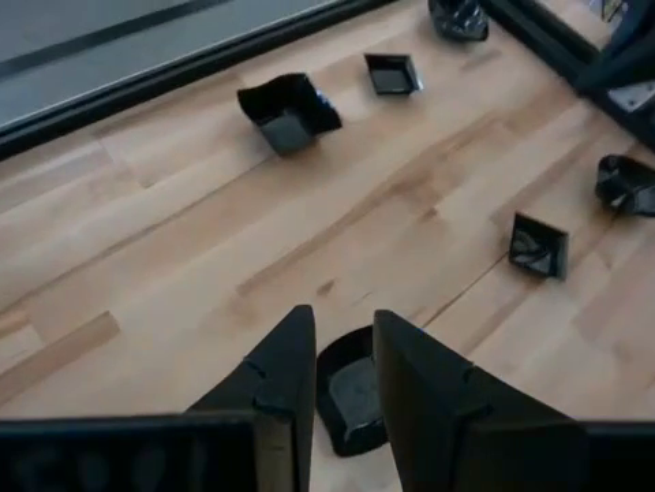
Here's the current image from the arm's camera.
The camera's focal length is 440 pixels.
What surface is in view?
It is a light wooden surface with a visible grain pattern.
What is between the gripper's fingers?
A black dish
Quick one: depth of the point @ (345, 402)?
From the viewpoint of this photo, the point @ (345, 402) is 35.7 centimetres away.
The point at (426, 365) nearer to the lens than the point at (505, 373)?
yes
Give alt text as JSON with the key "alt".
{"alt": "Robot gripper above a wooden surface with several small black dishes scattered on it"}
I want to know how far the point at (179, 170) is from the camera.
The point at (179, 170) is at a depth of 43.3 centimetres.
